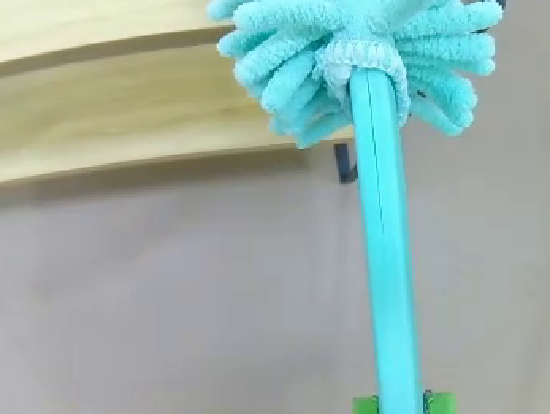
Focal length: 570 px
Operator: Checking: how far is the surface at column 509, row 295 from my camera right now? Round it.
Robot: 55 cm
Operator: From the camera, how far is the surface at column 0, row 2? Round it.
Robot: 21 cm
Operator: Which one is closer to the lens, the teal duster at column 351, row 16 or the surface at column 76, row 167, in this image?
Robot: the teal duster at column 351, row 16
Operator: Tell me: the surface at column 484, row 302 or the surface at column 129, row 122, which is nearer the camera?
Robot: the surface at column 129, row 122
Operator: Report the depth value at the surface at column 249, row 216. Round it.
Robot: 54 cm
